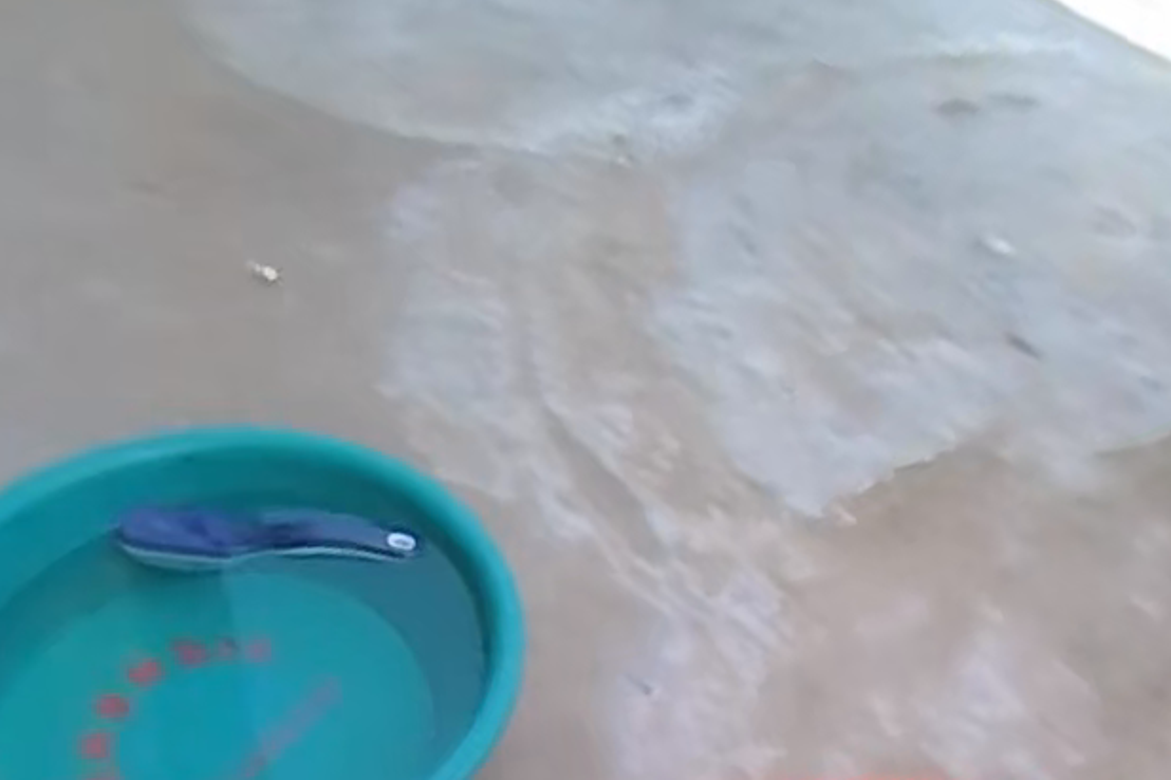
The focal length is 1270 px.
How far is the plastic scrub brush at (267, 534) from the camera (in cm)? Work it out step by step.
Edge pixels: (114, 538), (416, 538)
Actual span parallel to the image plane ≈ 19.9 cm
Span in pixels = 416 − 114 = 302 px
Distance from the camera = focal length × actual span ÷ span in pixels = 1270 × 19.9 ÷ 302 = 83.7 cm
